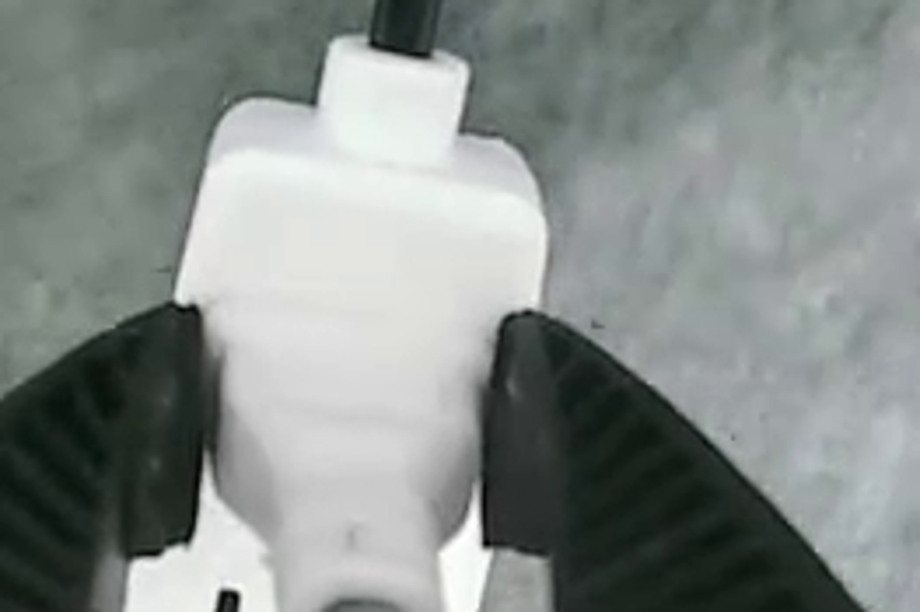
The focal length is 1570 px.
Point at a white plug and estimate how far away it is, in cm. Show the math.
Location: (369, 243)
Endpoints: (204, 316), (485, 386)
Apparent size = sqrt((485 - 204)**2 + (386 - 316)**2) = 290 px
True size ~ 2.1 cm
Distance = focal length * true size / apparent size = 1570 * 2.1 / 290 = 11.4 cm
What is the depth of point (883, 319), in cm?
13.9
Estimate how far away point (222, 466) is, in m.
0.114
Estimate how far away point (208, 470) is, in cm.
11.9
